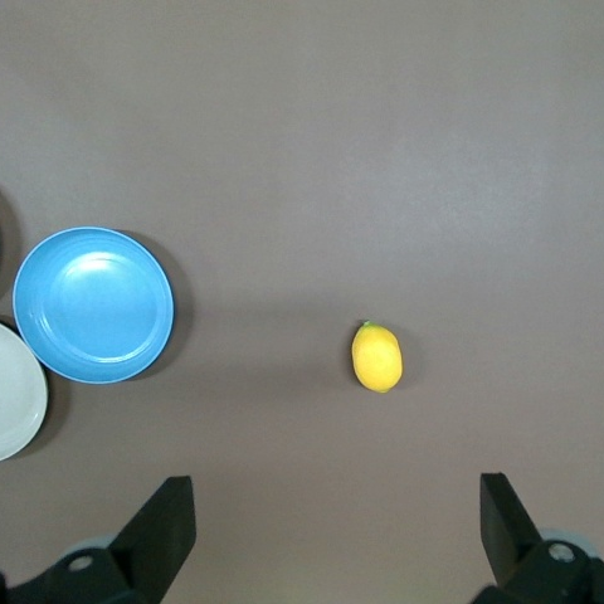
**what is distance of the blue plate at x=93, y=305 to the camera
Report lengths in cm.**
61.9 centimeters

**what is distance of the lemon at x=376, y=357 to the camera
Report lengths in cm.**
57.5 centimeters

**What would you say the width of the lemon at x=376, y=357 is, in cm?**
6.2 centimeters

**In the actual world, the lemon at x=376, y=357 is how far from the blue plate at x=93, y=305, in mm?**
370 millimeters

